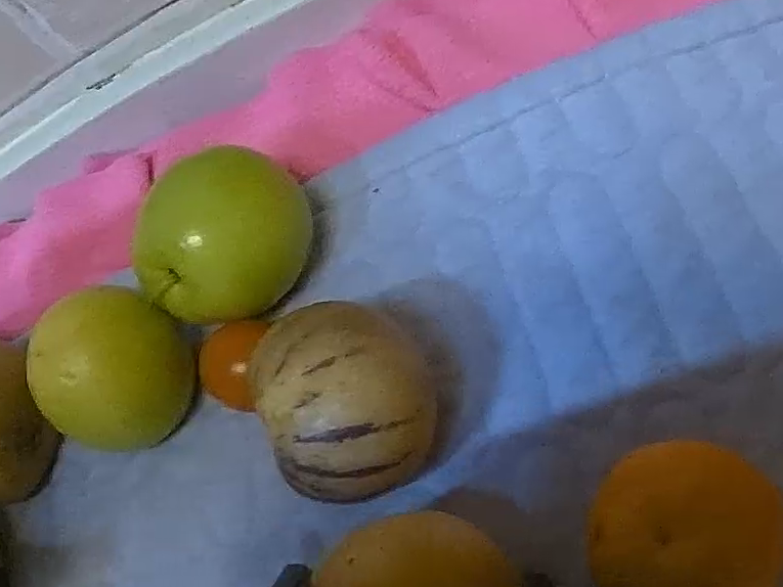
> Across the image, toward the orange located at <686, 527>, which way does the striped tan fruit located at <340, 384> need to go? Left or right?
right
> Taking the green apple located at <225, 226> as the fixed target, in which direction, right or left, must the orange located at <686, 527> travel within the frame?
left
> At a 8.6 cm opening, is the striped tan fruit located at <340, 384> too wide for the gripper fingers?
no
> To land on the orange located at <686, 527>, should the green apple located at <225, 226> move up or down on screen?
down
